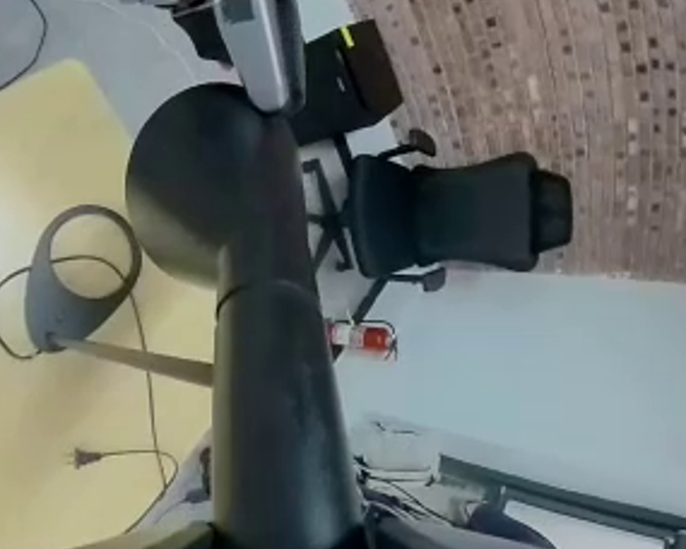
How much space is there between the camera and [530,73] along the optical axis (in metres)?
1.501

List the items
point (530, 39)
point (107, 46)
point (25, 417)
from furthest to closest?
point (530, 39), point (107, 46), point (25, 417)

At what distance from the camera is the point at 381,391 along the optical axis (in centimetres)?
173.2

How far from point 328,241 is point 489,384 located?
105.9cm

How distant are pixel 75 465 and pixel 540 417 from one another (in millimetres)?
1571

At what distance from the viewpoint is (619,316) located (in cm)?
159.9

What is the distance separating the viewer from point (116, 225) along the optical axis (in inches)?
18.43

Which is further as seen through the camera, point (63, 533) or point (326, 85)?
point (326, 85)

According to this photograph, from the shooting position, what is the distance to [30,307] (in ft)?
1.185

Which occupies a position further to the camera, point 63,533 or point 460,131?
point 460,131

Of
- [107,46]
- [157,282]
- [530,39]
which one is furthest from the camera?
[530,39]

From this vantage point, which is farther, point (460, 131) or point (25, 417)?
point (460, 131)

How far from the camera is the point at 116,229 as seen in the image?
467 millimetres

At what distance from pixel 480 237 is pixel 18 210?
1.662 meters

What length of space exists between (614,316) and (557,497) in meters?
0.907

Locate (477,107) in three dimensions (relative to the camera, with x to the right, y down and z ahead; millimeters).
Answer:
(653, -814, 1713)

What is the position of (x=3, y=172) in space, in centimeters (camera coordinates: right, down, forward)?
(-41.4, -14.9, 34.4)

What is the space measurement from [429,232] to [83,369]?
1.594m

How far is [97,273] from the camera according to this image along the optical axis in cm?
44.2

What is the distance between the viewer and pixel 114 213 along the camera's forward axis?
1.525 ft

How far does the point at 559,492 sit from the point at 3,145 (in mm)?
1950

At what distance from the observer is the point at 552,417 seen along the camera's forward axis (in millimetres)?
1326

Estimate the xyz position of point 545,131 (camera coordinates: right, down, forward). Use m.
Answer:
(0.944, -0.687, 1.619)
